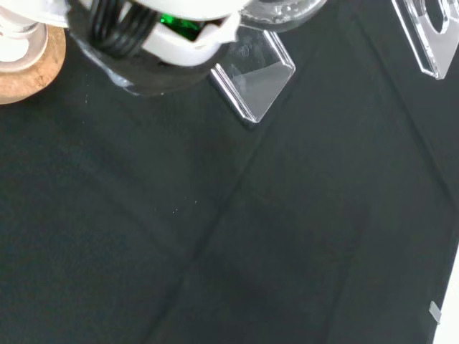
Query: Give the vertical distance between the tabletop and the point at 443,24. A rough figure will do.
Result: 18 centimeters
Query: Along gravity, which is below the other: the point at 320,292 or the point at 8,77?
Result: the point at 320,292
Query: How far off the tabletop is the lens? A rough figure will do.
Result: 31 centimeters
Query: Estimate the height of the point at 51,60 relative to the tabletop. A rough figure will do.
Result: 3 centimeters
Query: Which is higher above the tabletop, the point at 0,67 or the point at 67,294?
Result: the point at 0,67
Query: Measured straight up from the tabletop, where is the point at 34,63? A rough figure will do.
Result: 3 centimeters
